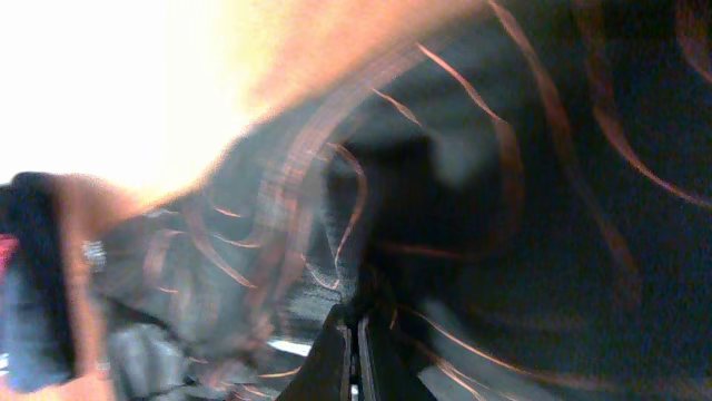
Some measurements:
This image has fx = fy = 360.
What's the as-the-crow-flies distance from point (x=500, y=162) to point (x=122, y=126) (millimeters)? No need to be exact. Just the number.

315

Which lies at the greater depth: point (x=396, y=217) or point (x=122, y=126)?

point (x=122, y=126)

how far point (x=19, y=315) from point (x=396, y=217)
Use millimeters. No need to be exact. Just the number.

521

Does the camera see point (x=512, y=231) from a shorter distance than point (x=686, y=93)? (Y/N)

N

